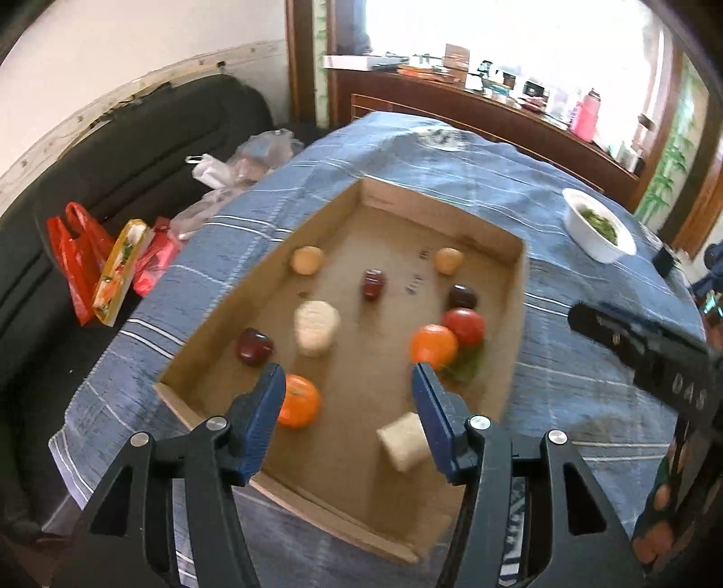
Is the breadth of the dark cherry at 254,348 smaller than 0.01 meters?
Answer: No.
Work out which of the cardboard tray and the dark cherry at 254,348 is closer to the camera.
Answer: The cardboard tray.
